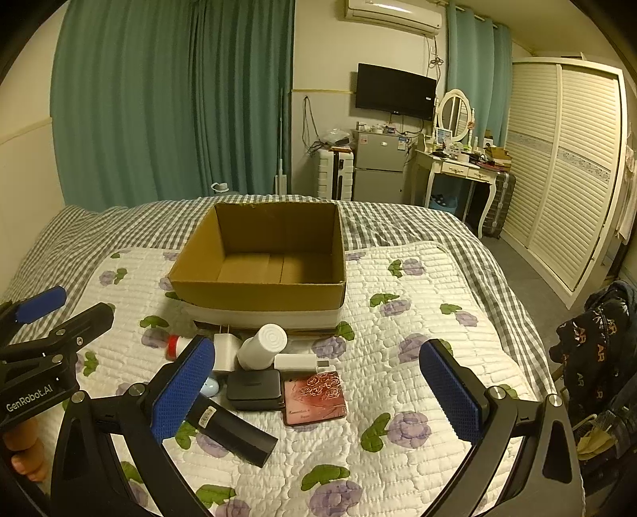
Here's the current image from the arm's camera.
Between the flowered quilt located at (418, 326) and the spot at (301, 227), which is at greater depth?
I'd go with the spot at (301, 227).

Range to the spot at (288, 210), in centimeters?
It's 40.8 centimeters away.

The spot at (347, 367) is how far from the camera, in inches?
Roughly 11.9 inches.

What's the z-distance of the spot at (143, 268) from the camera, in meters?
Looks like 0.405 meters.

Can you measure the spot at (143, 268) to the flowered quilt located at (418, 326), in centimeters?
Approximately 50.5 centimeters.

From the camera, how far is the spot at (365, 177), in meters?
I'd say 1.855 meters.

